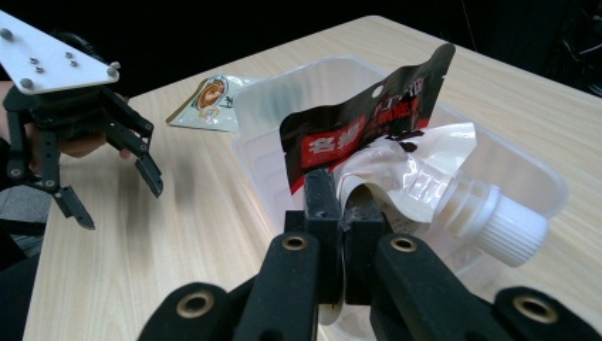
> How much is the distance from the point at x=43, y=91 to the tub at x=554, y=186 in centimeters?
I get 32.6 centimeters.
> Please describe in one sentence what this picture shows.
A black gripper is positioned at a translucent plastic container holding a black and red packet and a white-capped item, while another gripper and a small packet appear nearby.
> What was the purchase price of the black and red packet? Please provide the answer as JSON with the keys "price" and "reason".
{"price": null, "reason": "The purchase price cannot be determined from the photo."}
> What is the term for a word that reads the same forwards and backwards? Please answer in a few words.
A palindrome
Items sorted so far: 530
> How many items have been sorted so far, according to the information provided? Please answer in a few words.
530 items
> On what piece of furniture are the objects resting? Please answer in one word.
Table
